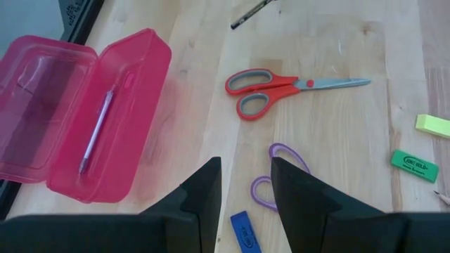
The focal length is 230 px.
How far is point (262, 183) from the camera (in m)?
0.280
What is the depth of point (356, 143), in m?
0.281
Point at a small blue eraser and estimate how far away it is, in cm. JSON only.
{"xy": [246, 235], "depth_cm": 25.9}
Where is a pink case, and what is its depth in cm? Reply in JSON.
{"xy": [58, 79], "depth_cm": 36.4}
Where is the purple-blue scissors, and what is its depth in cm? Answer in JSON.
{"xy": [277, 147], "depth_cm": 28.5}
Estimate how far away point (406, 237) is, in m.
0.036
